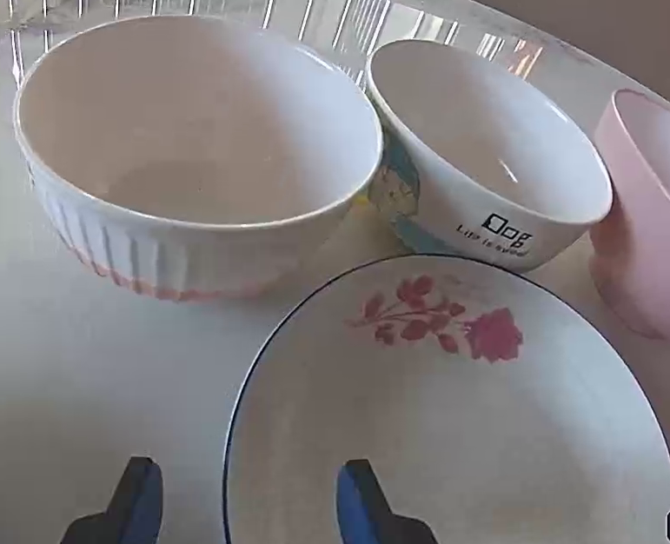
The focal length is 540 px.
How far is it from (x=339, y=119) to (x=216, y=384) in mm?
101

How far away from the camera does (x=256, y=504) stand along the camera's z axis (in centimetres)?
12.5

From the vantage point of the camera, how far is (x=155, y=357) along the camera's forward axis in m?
0.17

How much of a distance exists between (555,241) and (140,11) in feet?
0.93

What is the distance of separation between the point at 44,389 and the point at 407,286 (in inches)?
4.97

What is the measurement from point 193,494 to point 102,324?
0.214 feet

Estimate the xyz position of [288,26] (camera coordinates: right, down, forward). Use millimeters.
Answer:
(-26, -168, 337)

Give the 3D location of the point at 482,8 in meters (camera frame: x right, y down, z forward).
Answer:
(0.167, -0.283, 0.509)

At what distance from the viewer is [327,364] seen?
0.16m

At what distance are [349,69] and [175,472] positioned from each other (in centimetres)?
26.4

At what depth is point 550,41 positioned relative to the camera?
1.711 feet

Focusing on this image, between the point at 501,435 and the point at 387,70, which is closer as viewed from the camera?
the point at 501,435

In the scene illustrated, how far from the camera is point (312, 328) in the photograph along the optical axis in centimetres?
15.9

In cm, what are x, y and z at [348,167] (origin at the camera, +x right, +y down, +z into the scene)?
(0.5, -3.5, 17.7)

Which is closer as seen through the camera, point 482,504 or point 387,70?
point 482,504

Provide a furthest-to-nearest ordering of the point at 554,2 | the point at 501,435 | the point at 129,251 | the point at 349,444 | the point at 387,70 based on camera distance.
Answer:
the point at 554,2
the point at 387,70
the point at 501,435
the point at 349,444
the point at 129,251

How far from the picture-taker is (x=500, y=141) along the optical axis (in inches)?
10.06

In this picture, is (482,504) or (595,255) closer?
(482,504)

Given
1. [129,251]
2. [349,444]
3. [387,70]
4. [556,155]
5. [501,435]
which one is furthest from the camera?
[556,155]

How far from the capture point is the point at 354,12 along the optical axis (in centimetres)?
38.7

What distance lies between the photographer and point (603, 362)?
0.629 feet

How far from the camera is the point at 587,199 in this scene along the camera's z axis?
213mm

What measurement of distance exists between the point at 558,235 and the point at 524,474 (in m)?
0.09
